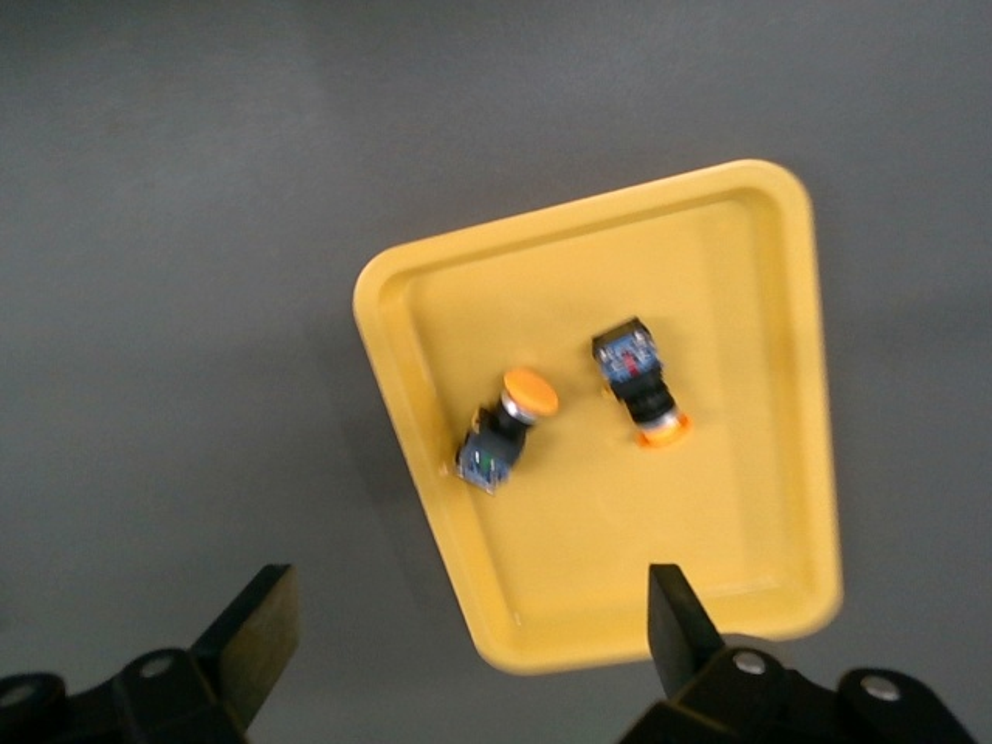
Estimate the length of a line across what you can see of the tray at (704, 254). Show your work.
Real size: about 26.9 cm
Opposite edges: (415, 486), (824, 383)
Apparent size = sqrt((824 - 415)^2 + (486 - 383)^2) = 422 px
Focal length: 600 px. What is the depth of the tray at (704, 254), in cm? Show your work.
Depth = focal length * real size / apparent size = 600 * 26.9 / 422 = 38.2 cm
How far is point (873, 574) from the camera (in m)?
0.441
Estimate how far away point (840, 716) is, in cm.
9.6
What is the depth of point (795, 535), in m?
0.424
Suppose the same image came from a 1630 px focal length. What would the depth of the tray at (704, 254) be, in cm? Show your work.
Depth = focal length * real size / apparent size = 1630 * 26.9 / 422 = 103.9 cm
